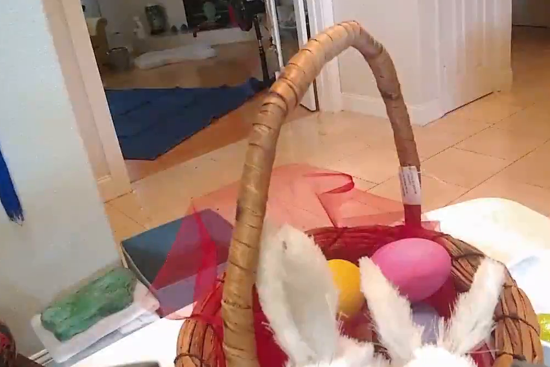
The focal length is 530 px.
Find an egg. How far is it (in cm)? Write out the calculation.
Location: (413, 267)
Edges: (397, 240), (437, 290)
Size in the image = sqrt((437 - 397)**2 + (290 - 240)**2) = 64 px
Physical size ~ 4.0 cm
Distance = focal length * physical size / size in the image = 530 * 4.0 / 64 = 33.1 cm
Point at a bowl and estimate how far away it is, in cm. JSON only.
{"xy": [549, 274], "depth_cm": 49.1}
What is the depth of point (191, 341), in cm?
32.6
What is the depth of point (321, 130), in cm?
348.9
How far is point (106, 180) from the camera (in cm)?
278.6
